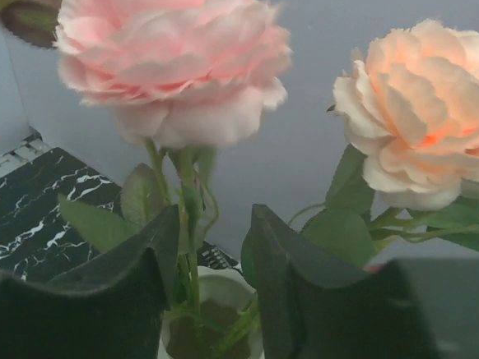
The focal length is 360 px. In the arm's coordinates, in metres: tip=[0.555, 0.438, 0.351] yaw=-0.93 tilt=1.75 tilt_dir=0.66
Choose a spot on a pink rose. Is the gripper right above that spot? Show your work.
Pink rose: at (171, 43)
Where the gripper would land: (215, 211)
Gap right in the picture ≈ -0.022 m
Gap up in the picture ≈ -0.007 m, after correcting for the viewing angle (in raw pixels, the point is above the landing spot)
Picture right, in the arm's axes = (cos(yaw), sin(yaw)) = (cos(-0.93), sin(-0.93)) = (0.598, -0.802)
Picture up, in the arm's axes = (-sin(yaw), cos(yaw)) = (0.802, 0.598)
Move = gap right × picture right + gap up × picture up = -0.022 × (0.598, -0.802) + (-0.007) × (0.802, 0.598) = (-0.019, 0.013) m
Target = tip + move = (0.555, 0.438) + (-0.019, 0.013) = (0.536, 0.451) m
Distance to move = √((-0.019)² + 0.013²) = 0.023 m
Lined up (within 0.02 m)? 0.023 ≥ 0.02, so no
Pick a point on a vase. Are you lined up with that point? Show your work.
Vase: at (225, 288)
Where the gripper would land: (215, 211)
Gap right in the picture ≈ 0.018 m
Gap up in the picture ≈ 0.016 m, after correcting for the viewing angle (in raw pixels, the point is below the landing spot)
Picture right, in the arm's axes = (cos(yaw), sin(yaw)) = (cos(-0.93), sin(-0.93)) = (0.598, -0.802)
Picture up, in the arm's axes = (-sin(yaw), cos(yaw)) = (0.802, 0.598)
Move = gap right × picture right + gap up × picture up = 0.018 × (0.598, -0.802) + 0.016 × (0.802, 0.598) = (0.024, -0.005) m
Target = tip + move = (0.555, 0.438) + (0.024, -0.005) = (0.579, 0.433) m
Distance to move = √(0.024² + (-0.005)²) = 0.025 m
Lined up (within 0.02 m)? 0.025 ≥ 0.02, so no
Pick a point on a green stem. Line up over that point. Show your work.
Green stem: at (244, 324)
Where the gripper would land: (215, 211)
Gap right in the picture ≈ 0.026 m
Gap up in the picture ≈ -0.010 m
Picture right, in the arm's axes = (cos(yaw), sin(yaw)) = (cos(-0.93), sin(-0.93)) = (0.598, -0.802)
Picture up, in the arm's axes = (-sin(yaw), cos(yaw)) = (0.802, 0.598)
Move = gap right × picture right + gap up × picture up = 0.026 × (0.598, -0.802) + (-0.010) × (0.802, 0.598) = (0.008, -0.027) m
Target = tip + move = (0.555, 0.438) + (0.008, -0.027) = (0.563, 0.411) m
Distance to move = √(0.008² + (-0.027)²) = 0.028 m
Lined up before moving (within 0.02 m)? 0.028 ≥ 0.02, so no
